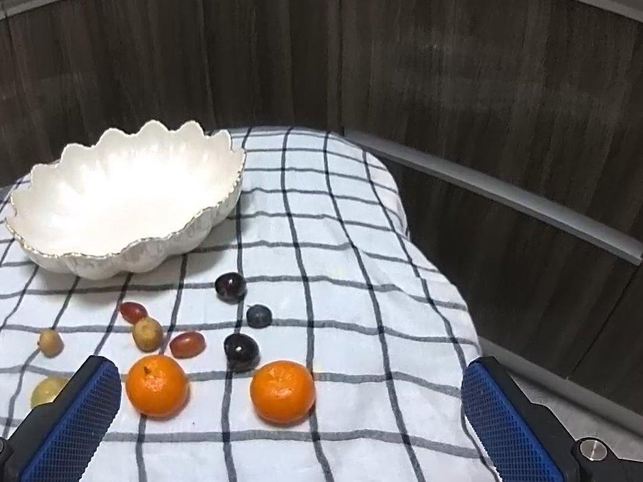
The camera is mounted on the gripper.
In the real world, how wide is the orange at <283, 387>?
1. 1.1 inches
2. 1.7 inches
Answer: 2. 1.7 inches
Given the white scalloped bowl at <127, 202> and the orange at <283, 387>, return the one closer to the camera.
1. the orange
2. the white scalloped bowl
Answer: 1. the orange
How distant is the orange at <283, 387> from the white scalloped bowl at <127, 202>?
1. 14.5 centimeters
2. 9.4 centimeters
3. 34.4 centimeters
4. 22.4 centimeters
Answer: 3. 34.4 centimeters
